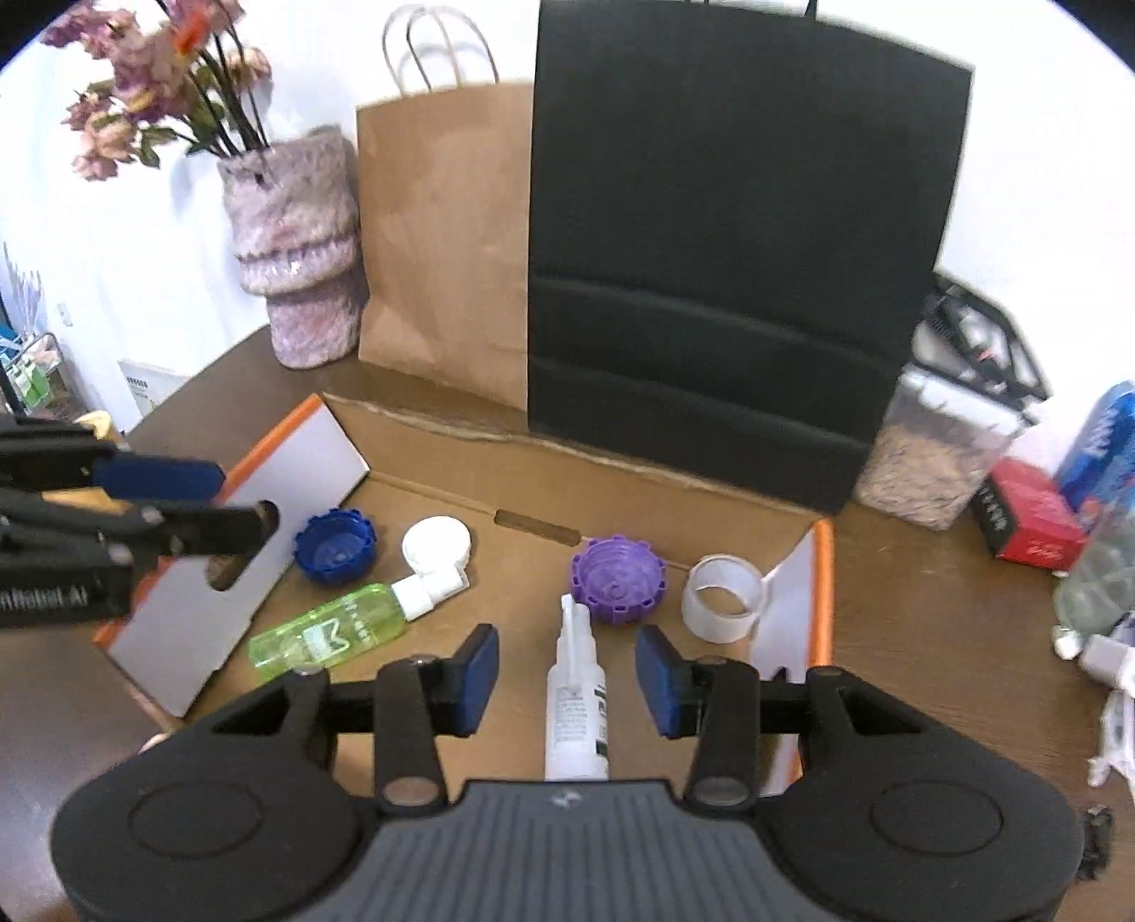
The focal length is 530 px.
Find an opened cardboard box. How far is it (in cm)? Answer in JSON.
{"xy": [439, 439], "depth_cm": 32.1}
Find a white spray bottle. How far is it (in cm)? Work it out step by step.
Position in the image: (575, 697)
Edges: (547, 687), (606, 687)
Size in the image = 606 − 547 = 59 px
Actual size ≈ 2.8 cm
Depth = focal length × actual size / size in the image = 530 × 2.8 / 59 = 25.2 cm
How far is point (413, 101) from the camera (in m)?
0.316
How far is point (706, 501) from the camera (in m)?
0.281
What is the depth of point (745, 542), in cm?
28.9
